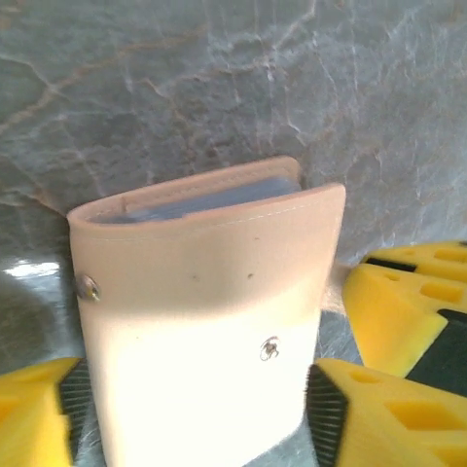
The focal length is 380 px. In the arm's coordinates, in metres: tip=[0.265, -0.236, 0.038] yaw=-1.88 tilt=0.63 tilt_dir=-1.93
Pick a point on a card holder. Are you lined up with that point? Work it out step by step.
Card holder: pixel (200, 297)
Going straight down, the gripper lands at: (176, 352)
Offset right in the image: about 0.008 m
Offset up in the image: about 0.015 m
Image right, in the arm's axes = (cos(yaw), sin(yaw)) = (cos(-1.88), sin(-1.88)) = (-0.304, -0.953)
Image up, in the arm's axes = (-sin(yaw), cos(yaw)) = (0.953, -0.304)
Move = offset right * image right + offset up * image up = 0.008 * (-0.304, -0.953) + 0.015 * (0.953, -0.304) = (0.012, -0.012) m
New position = tip + move = (0.265, -0.236) + (0.012, -0.012) = (0.277, -0.248) m
Length of the move = sqrt(0.012^2 + (-0.012)^2) = 0.017 m
Lined up (within 0.02 m)? 0.017 < 0.02, so yes
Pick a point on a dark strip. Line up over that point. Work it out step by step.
Dark strip: pixel (395, 265)
Going straight down, the gripper lands at: (176, 352)
Offset right in the image: about 0.084 m
Offset up in the image: about 0.001 m
Image right, in the arm's axes = (cos(yaw), sin(yaw)) = (cos(-1.88), sin(-1.88)) = (-0.304, -0.953)
Image up, in the arm's axes = (-sin(yaw), cos(yaw)) = (0.953, -0.304)
Move = offset right * image right + offset up * image up = 0.084 * (-0.304, -0.953) + 0.001 * (0.953, -0.304) = (-0.025, -0.080) m
New position = tip + move = (0.265, -0.236) + (-0.025, -0.080) = (0.240, -0.316) m
Length of the move = sqrt((-0.025)^2 + (-0.080)^2) = 0.084 m
Lined up before moving (within 0.02 m)? 0.084 >= 0.02, so no
